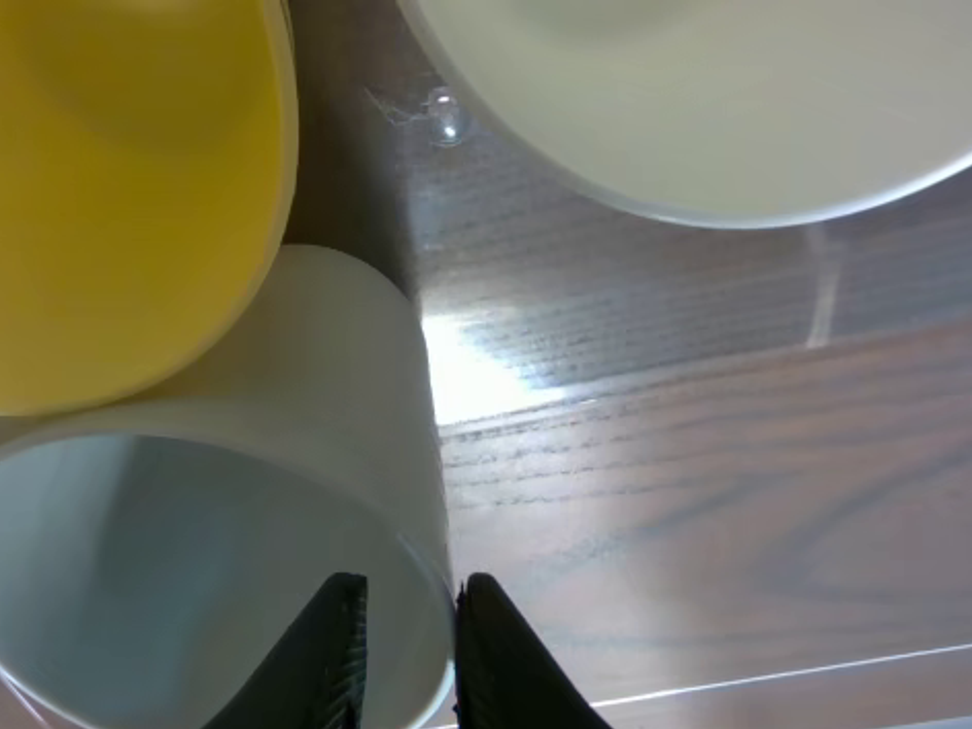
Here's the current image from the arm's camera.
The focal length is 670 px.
> Tell me the distance from the camera to the yellow bowl at pixel (110, 99). (in cm) Number only.
13.8
> Tell me the distance from the camera to the white cup at pixel (151, 528). (in cm) Number only.
14.1
> What direction, left or right, puts the gripper in line with the white cup at pixel (151, 528)?
left
> lateral/vertical alignment correction for the yellow bowl at pixel (110, 99)
(in cm)
5.9 to the left, 6.2 up
